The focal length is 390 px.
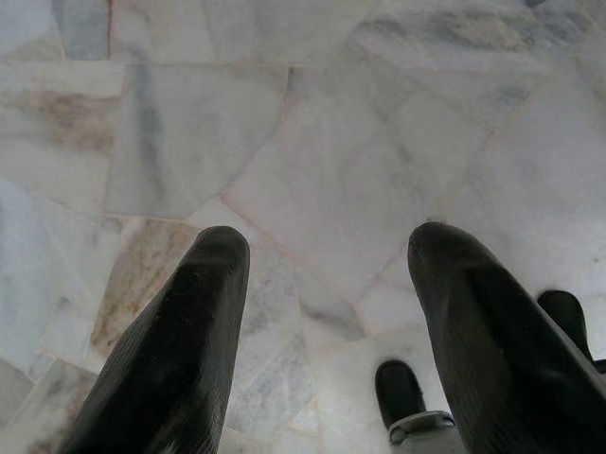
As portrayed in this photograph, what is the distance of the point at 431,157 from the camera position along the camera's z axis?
2.167 feet

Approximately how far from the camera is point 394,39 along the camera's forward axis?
27.45 inches

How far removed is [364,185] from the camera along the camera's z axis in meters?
0.672

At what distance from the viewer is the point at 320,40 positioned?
0.718 m

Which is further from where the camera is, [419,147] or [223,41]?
[223,41]

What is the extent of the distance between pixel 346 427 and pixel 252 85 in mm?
629

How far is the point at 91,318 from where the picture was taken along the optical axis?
2.378 ft

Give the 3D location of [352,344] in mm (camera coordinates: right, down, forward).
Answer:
(78, 197, 643)

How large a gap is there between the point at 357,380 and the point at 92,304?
511 mm

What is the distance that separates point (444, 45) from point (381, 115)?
169 mm

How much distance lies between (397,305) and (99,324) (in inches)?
21.59

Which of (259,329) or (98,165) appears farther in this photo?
(98,165)

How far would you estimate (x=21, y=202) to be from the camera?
786mm

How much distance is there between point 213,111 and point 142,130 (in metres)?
0.151

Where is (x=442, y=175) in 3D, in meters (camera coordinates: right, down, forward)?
(0.233, -0.088, 0.655)

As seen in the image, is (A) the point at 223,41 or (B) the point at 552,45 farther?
(A) the point at 223,41

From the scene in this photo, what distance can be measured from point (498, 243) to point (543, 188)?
0.117m

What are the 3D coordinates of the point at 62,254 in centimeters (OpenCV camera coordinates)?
(-47.7, 5.5, 75.0)

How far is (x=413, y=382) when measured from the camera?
0.608m

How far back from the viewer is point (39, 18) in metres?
0.841

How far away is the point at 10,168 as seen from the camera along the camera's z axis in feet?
2.644
